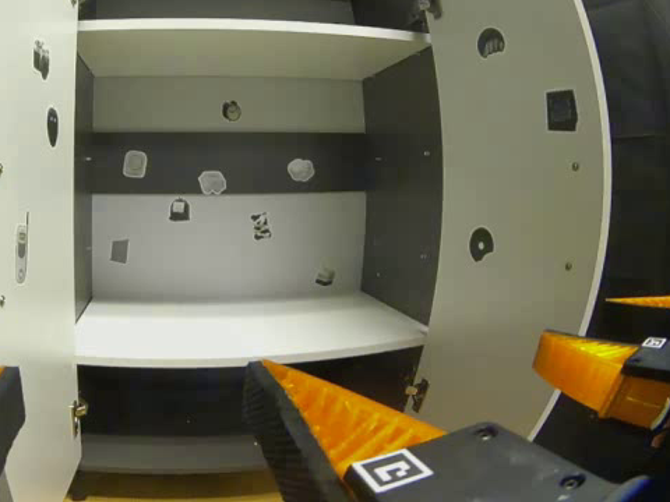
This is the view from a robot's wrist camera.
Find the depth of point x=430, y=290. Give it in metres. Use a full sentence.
The z-distance from the camera to point x=430, y=290 is 0.638 m.
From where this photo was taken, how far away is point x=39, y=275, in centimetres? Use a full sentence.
The estimated depth of point x=39, y=275 from the camera is 31.8 cm.
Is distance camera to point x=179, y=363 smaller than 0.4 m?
no
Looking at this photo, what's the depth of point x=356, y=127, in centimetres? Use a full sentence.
The distance from the camera to point x=356, y=127 is 82.0 cm.
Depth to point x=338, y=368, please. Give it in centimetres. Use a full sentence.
Point x=338, y=368 is at a depth of 87.5 cm.
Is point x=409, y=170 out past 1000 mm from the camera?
no
